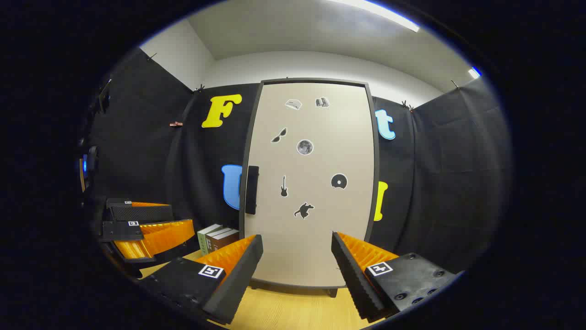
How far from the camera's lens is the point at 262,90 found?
44.8 cm

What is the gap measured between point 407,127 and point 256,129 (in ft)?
3.465

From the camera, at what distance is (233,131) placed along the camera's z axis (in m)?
0.889

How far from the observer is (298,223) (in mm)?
369

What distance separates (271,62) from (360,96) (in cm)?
124.9

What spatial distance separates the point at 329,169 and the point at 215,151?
2.658ft

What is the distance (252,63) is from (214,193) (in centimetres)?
140.4

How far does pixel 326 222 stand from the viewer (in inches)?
13.96

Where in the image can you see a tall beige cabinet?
(311, 184)

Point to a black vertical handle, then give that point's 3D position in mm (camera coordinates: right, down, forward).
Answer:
[252, 189], at (-113, 66, 379)

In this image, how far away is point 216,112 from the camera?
89.9 cm

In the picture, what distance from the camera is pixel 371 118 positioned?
36.1 centimetres

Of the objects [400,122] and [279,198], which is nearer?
[279,198]

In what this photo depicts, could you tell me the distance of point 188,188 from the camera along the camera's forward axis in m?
0.863

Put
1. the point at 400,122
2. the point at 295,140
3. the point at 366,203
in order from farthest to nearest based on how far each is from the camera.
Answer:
the point at 400,122
the point at 295,140
the point at 366,203

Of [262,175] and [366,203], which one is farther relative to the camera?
[262,175]

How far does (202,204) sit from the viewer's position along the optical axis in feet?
2.825

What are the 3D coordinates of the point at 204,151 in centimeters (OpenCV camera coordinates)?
(-62.6, -13.1, 88.0)

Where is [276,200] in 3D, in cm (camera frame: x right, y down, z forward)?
(-4.8, 10.0, 38.9)

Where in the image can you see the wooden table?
[293, 311]
